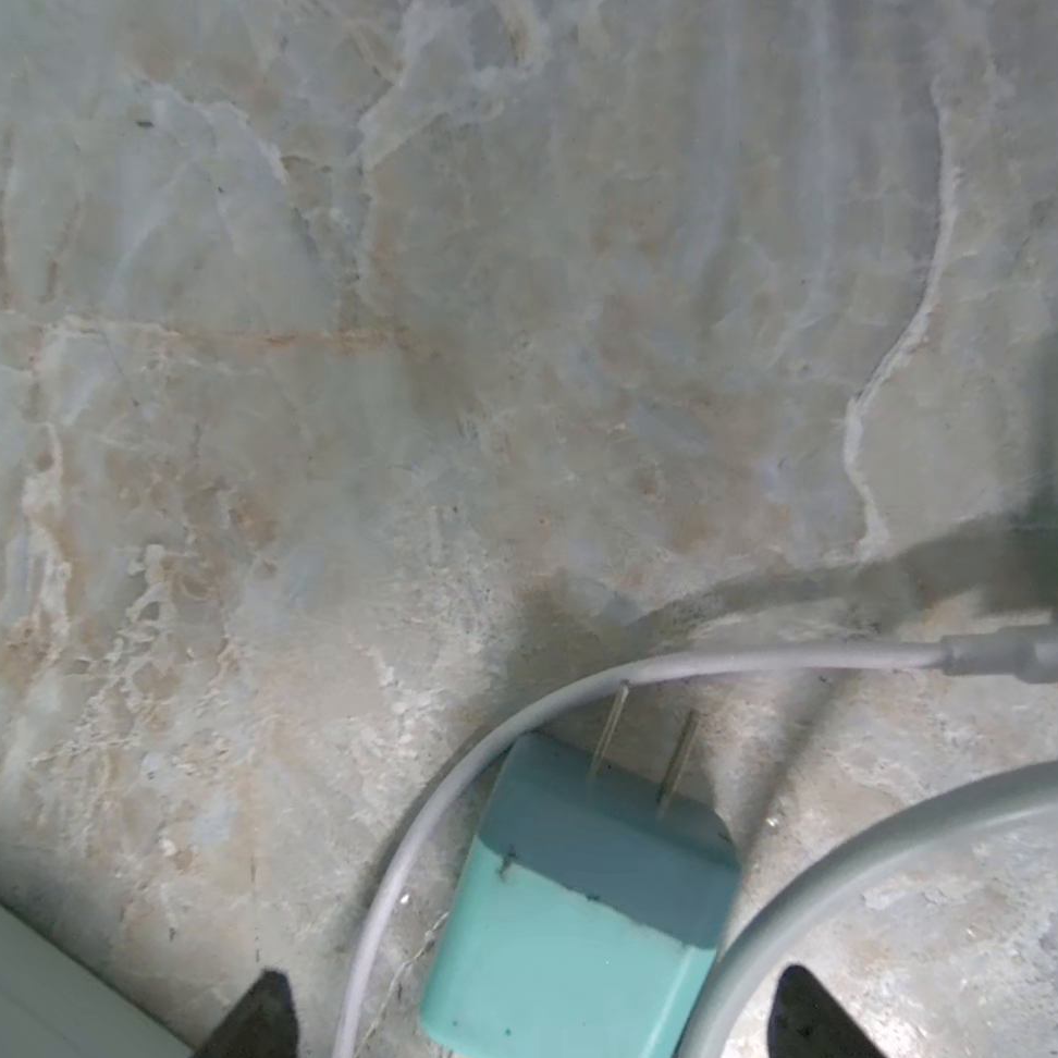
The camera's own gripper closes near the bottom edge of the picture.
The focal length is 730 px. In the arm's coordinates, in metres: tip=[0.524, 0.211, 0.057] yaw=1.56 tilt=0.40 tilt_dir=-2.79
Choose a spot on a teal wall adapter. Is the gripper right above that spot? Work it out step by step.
Teal wall adapter: at (597, 887)
Where the gripper would land: (545, 910)
Offset right in the picture ≈ 0.008 m
Offset up in the picture ≈ 0.004 m
Picture right, in the arm's axes = (cos(yaw), sin(yaw)) = (cos(1.56), sin(1.56)) = (0.011, 1.000)
Picture up, in the arm's axes = (-sin(yaw), cos(yaw)) = (-1.000, 0.011)
Move = offset right * picture right + offset up * picture up = 0.008 * (0.011, 1.000) + 0.004 * (-1.000, 0.011) = (-0.004, 0.008) m
Goal = tip + move = (0.524, 0.211) + (-0.004, 0.008) = (0.520, 0.219) m
Length of the move = sqrt((-0.004)^2 + 0.008^2) = 0.009 m
Lined up (within 0.02 m)? 0.009 < 0.02, so yes
